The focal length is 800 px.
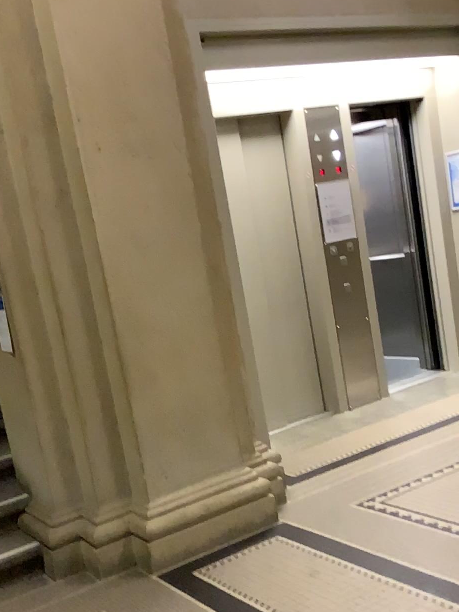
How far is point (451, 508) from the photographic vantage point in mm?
3646

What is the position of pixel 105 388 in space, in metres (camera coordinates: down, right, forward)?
(0.38, -0.58, 3.68)

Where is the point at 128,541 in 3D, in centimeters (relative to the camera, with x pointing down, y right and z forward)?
(110, -47, 364)

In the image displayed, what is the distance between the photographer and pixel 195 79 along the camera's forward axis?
13.0 feet

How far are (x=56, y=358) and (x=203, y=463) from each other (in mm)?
867

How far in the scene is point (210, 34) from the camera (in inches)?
193

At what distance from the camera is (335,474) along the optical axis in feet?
14.3

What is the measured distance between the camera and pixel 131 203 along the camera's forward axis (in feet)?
11.9

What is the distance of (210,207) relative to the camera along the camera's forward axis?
156 inches

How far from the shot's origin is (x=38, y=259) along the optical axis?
3632 millimetres

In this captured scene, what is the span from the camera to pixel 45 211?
361cm

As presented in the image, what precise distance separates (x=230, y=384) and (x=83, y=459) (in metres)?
0.80

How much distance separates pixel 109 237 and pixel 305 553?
1635 mm

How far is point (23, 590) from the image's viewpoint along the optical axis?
3540 mm

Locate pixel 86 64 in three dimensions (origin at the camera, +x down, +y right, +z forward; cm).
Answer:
(-104, -62, 351)
